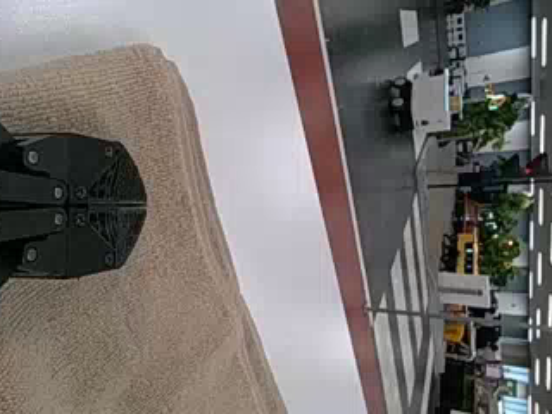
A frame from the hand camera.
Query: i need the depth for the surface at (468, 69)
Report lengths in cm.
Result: 1234.3 centimetres
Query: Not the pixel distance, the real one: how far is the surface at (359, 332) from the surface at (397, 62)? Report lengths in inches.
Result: 150.1 inches
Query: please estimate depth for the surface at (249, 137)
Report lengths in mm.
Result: 352 millimetres
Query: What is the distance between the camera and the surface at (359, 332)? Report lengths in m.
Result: 3.424 metres
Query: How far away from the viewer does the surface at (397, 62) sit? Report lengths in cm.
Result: 528.4 centimetres
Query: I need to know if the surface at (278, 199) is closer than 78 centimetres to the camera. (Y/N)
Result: Y
